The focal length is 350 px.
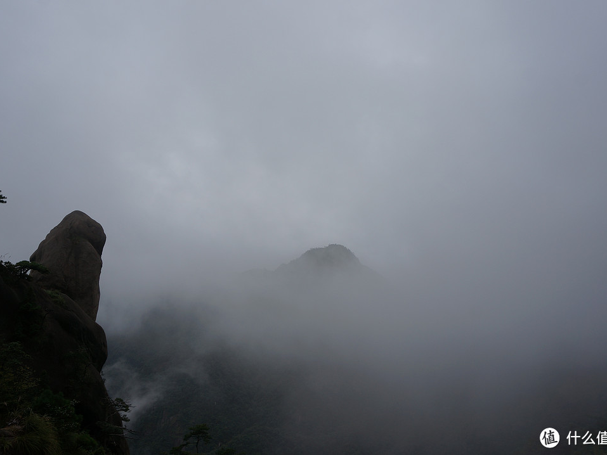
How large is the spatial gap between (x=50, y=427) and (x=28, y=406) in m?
2.17

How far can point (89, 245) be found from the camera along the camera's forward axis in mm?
38597

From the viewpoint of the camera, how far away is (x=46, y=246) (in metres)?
36.7

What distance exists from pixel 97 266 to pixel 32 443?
2895cm

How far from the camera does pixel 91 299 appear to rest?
37.8 meters

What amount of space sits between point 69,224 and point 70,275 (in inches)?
260

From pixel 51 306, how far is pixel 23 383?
12131 millimetres

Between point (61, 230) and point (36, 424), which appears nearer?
point (36, 424)

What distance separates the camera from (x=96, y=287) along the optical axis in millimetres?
38687

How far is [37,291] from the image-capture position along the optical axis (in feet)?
89.6

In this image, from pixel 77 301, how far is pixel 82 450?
23630 mm

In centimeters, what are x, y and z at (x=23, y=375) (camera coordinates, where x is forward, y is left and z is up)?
(1900, 1505, -797)

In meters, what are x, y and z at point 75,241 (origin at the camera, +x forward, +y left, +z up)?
(37.91, 24.46, -1.47)

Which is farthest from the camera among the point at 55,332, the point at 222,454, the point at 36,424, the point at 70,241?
the point at 222,454

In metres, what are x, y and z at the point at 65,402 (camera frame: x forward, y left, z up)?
(20.20, 13.61, -10.00)

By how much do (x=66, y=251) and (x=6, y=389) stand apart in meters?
23.3

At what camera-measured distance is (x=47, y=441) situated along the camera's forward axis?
13202mm

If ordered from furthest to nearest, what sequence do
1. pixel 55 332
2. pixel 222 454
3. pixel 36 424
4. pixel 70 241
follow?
pixel 222 454 → pixel 70 241 → pixel 55 332 → pixel 36 424

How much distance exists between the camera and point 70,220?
131 ft

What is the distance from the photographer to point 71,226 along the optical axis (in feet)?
128

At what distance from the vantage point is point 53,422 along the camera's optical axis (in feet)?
53.5

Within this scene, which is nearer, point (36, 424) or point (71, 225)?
point (36, 424)
